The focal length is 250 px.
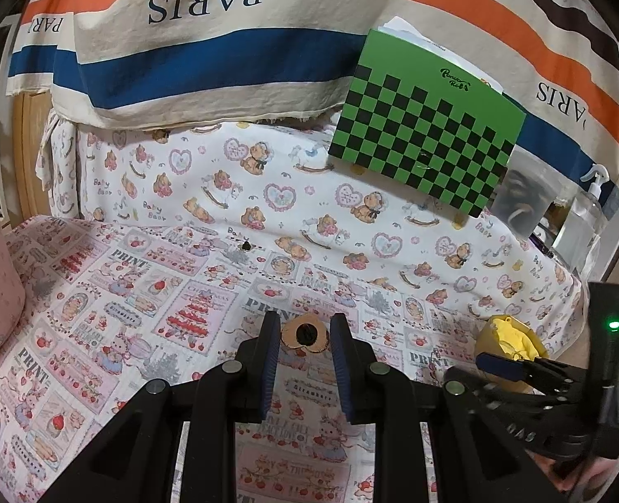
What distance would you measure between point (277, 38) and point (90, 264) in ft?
1.02

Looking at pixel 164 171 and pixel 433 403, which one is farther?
pixel 164 171

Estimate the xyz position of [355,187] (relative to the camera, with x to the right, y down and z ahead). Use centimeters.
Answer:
(4.8, -6.6, 25.7)

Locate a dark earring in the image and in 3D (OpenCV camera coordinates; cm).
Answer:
(306, 336), at (-0.1, 4.5, 12.8)

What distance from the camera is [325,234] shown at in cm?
28.7

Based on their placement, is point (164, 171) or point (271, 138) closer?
point (271, 138)

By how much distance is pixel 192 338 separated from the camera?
0.593 ft

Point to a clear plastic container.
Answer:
(523, 201)

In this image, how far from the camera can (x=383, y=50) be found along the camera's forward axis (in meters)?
0.16

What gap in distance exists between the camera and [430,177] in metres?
0.22

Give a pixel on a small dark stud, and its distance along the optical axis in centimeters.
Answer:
(245, 246), 30.5 centimeters

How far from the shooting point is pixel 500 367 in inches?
6.54

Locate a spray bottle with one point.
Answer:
(591,201)

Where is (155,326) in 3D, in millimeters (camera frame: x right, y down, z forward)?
(-129, 63, 178)

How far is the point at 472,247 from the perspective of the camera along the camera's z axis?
0.882 feet

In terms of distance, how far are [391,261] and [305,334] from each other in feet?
0.64

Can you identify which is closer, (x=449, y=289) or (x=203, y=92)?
(x=203, y=92)

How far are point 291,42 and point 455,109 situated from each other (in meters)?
0.17

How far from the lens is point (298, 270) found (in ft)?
0.98

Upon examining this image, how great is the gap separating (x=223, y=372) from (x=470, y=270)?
1.045 ft

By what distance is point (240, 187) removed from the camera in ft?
0.91
